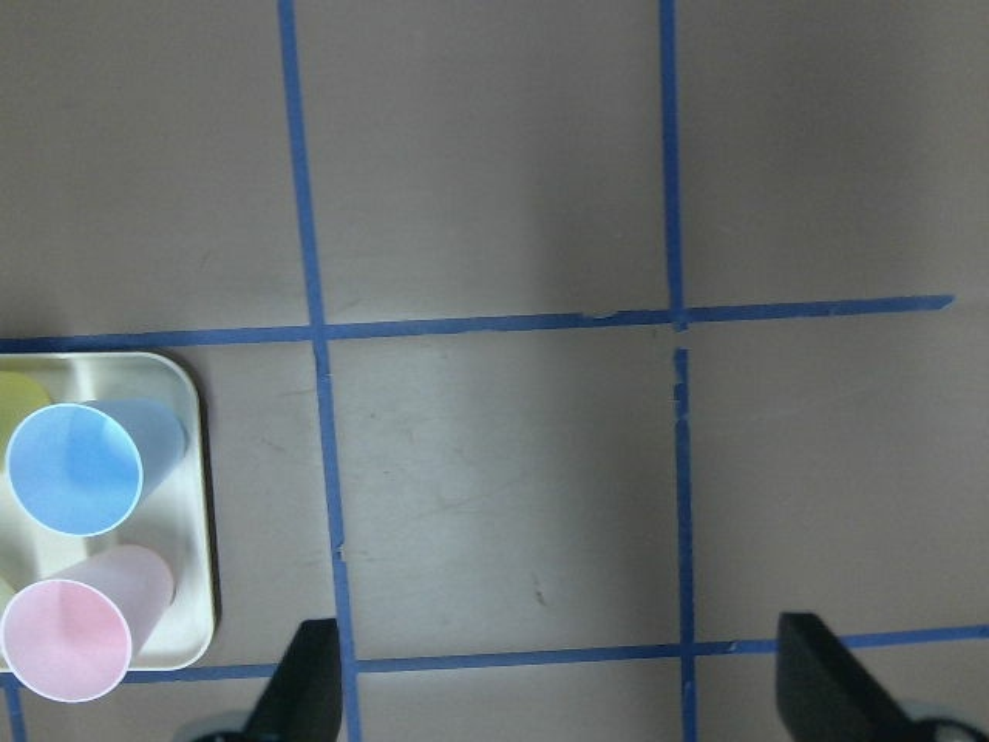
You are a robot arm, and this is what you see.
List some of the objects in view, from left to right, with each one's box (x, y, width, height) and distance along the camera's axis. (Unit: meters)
1. white tray: [0, 352, 216, 319], 0.489 m
2. pink plastic cup: [0, 546, 175, 157], 0.422 m
3. yellow plastic cup: [0, 371, 51, 100], 0.465 m
4. blue plastic cup: [6, 399, 179, 137], 0.424 m

